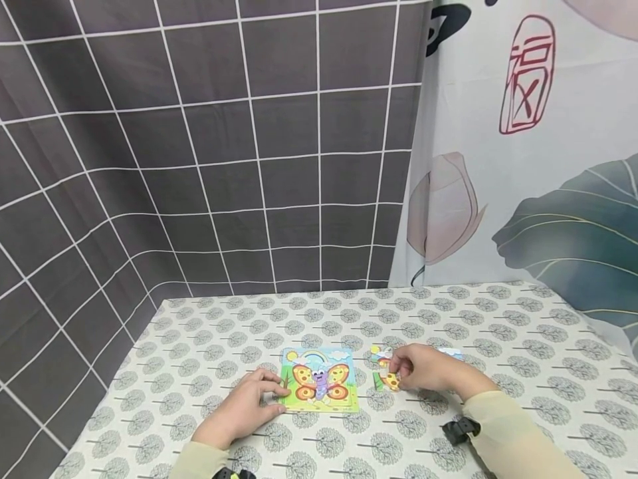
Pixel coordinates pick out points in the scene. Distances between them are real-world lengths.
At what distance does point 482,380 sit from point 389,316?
280mm

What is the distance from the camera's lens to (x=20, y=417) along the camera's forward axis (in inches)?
16.52

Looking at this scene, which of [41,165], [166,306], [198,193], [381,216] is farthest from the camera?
[166,306]

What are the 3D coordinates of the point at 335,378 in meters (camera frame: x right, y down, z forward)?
(0.031, 0.304, 0.626)

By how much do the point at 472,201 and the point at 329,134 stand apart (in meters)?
0.34

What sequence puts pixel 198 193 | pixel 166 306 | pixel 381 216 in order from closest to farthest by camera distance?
pixel 198 193
pixel 381 216
pixel 166 306

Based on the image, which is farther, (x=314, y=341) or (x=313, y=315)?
(x=313, y=315)

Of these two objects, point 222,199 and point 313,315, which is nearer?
point 222,199

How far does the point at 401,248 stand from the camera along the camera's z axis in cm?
79.1

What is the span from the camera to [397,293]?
33.24 inches

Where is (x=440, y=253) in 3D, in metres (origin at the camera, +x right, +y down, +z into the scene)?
(0.286, 0.038, 0.802)

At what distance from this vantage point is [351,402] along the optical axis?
0.58m

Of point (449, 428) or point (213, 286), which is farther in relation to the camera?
point (213, 286)

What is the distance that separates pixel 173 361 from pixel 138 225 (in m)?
0.36

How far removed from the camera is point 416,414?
1.859ft

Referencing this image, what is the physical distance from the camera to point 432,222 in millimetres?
750

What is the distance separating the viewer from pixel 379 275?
33.04 inches

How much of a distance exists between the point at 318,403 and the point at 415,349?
0.683 ft

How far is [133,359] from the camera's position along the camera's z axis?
0.66 metres

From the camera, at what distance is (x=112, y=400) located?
57.9 cm

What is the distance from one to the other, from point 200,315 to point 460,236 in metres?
0.67

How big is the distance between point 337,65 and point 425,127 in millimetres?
235

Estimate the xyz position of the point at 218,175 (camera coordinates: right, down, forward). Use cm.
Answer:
(-21.2, -15.0, 63.3)
